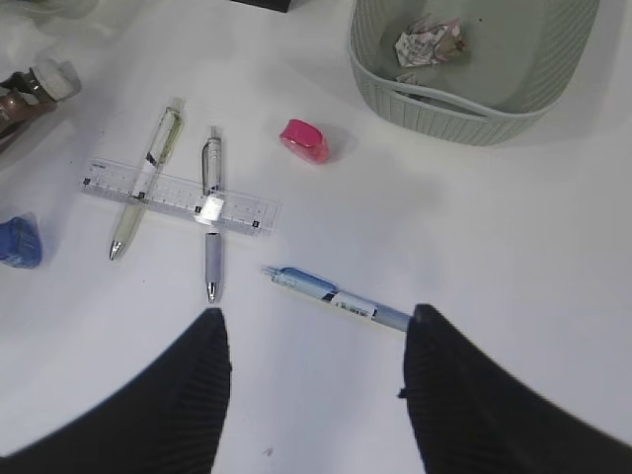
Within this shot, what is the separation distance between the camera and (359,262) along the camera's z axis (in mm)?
384

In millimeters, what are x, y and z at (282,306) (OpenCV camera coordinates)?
(-28, 69, 382)

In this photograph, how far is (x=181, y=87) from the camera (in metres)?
0.435

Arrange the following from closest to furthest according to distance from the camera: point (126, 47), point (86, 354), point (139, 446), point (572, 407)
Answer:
point (139, 446) < point (572, 407) < point (86, 354) < point (126, 47)

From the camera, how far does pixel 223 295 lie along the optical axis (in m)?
0.388

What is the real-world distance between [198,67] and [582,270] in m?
0.358

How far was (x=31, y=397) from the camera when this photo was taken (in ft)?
1.263

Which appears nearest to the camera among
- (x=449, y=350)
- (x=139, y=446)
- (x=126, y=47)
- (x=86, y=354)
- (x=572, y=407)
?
(x=139, y=446)

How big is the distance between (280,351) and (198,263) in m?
0.098

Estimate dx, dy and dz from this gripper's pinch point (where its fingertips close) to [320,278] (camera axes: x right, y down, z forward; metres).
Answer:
(0.003, 0.022, 0.263)

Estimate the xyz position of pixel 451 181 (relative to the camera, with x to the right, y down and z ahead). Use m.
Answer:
(0.108, -0.030, 0.392)

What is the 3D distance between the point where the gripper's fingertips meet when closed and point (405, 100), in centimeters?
24.1

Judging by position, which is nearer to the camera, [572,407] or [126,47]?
[572,407]

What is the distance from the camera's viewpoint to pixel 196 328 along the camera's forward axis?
0.103 meters

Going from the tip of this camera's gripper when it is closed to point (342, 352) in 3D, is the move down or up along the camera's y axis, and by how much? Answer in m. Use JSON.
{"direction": "down", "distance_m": 0.076}

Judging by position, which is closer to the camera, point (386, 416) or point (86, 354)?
point (386, 416)

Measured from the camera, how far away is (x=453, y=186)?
0.391 m

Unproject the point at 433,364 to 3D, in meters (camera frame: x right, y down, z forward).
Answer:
(0.023, 0.029, 0.096)

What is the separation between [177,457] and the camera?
79 mm

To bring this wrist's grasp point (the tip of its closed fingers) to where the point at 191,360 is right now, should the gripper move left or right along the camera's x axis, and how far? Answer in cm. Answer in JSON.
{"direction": "left", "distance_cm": 2.2}

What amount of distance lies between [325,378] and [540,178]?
23.0 cm

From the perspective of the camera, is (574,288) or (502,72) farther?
(502,72)

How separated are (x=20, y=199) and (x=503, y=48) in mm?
433

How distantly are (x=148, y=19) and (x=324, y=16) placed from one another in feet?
0.538

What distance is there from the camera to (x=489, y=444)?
0.227 feet

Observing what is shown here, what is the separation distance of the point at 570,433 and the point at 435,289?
1.022 ft

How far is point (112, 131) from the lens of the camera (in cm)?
43.1
